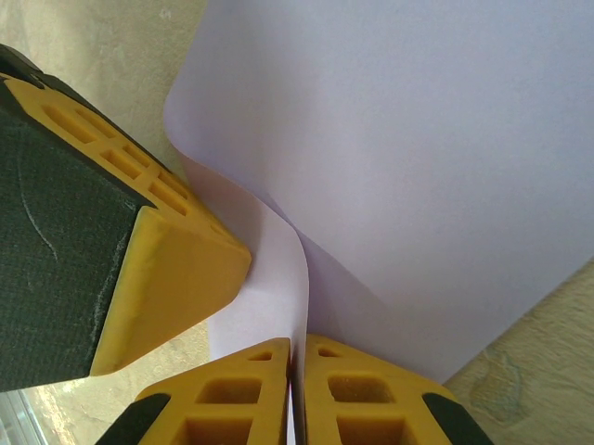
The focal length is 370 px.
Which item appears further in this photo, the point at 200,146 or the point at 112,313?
the point at 200,146

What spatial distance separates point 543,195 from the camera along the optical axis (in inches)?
2.33

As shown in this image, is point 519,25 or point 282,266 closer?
point 519,25

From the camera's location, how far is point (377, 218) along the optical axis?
7.7 centimetres

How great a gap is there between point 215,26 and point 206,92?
1.7cm

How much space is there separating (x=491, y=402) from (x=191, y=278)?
2.52 inches

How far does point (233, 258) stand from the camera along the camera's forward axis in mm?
89

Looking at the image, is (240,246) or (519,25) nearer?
(519,25)

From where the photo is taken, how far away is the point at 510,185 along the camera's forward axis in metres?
0.062

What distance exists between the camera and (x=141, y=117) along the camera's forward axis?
0.122 metres

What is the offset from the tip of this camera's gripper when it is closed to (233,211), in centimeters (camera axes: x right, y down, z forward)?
(-1.8, -3.6, 0.6)

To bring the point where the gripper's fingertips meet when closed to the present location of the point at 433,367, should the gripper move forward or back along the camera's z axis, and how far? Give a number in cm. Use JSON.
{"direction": "back", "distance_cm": 1.9}

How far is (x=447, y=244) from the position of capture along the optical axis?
69 millimetres

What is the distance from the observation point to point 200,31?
100mm

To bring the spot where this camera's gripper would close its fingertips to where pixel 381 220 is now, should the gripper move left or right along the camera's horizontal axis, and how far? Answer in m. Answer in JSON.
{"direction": "right", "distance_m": 0.018}

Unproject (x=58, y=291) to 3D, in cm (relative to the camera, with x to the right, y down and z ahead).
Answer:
(-4.1, 1.2, 6.3)

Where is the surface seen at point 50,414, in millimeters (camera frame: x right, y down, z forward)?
(-152, 121, 225)

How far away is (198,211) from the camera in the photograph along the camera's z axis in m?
0.092

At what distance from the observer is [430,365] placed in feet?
0.245

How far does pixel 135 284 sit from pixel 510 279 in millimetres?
67

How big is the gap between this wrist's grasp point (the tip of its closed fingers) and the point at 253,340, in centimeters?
1.5

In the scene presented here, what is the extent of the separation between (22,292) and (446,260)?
7.5 cm

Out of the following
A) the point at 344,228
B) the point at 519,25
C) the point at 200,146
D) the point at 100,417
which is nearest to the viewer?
the point at 519,25

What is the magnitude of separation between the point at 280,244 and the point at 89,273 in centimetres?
4.3

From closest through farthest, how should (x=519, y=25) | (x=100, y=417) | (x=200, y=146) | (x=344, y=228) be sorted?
(x=519, y=25)
(x=344, y=228)
(x=200, y=146)
(x=100, y=417)

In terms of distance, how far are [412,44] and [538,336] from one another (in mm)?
57

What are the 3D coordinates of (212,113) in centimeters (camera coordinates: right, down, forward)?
(-2.3, -3.0, 10.2)
